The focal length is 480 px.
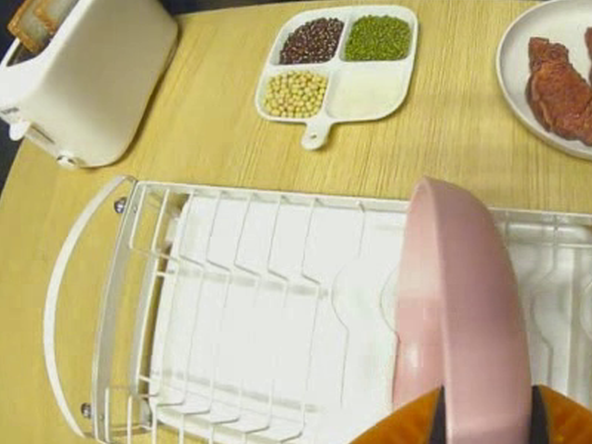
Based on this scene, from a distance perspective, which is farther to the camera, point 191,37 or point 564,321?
point 191,37

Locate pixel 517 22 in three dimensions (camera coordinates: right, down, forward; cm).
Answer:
(18.6, -20.9, 37.0)

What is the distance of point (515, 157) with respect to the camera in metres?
0.36

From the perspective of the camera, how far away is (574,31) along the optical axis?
365 millimetres

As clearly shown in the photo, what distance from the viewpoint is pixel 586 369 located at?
28.3 cm

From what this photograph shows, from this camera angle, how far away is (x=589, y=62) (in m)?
0.35

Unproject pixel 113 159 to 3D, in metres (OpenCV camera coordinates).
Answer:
(-0.205, -0.071, 0.500)

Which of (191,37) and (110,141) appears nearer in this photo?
(110,141)

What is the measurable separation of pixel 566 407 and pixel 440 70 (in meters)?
0.38

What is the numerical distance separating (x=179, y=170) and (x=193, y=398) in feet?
0.79

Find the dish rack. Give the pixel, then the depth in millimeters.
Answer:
[233,310], 399 millimeters

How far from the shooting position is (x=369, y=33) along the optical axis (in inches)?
17.41

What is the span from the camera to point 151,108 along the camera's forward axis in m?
0.53

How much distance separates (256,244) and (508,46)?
0.973 feet

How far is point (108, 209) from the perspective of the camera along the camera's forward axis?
49.5 cm

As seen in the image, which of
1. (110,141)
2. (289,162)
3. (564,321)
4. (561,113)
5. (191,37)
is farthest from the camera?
(191,37)

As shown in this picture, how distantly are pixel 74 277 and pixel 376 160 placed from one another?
35.2 centimetres

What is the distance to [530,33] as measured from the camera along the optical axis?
379 millimetres
